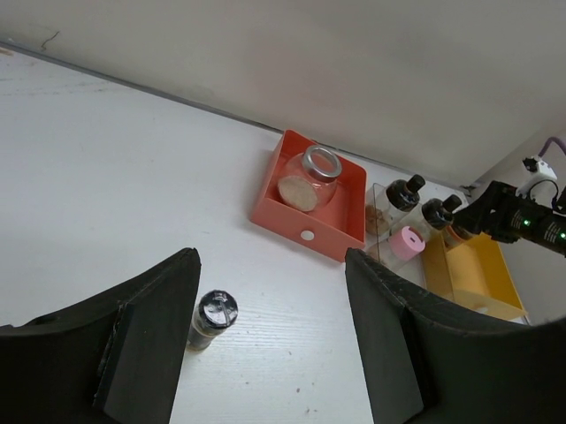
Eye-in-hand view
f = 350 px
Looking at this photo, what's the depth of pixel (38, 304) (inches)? 14.6 in.
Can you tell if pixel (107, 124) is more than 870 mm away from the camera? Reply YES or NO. NO.
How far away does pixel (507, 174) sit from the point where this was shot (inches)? 37.1 in.
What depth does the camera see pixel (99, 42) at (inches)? 22.4 in.
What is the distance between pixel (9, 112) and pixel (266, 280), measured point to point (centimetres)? 43.5 cm.
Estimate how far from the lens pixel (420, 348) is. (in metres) 0.067 m.
